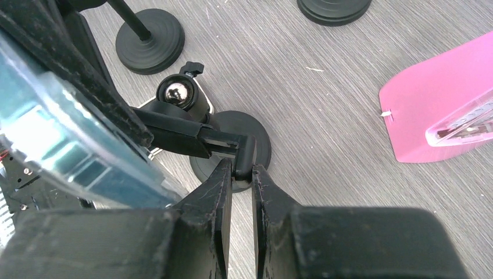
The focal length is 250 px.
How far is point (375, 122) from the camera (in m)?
0.335
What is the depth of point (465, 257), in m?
0.287
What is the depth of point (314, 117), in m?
0.347
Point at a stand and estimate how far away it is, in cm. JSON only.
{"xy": [149, 45], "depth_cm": 39.2}
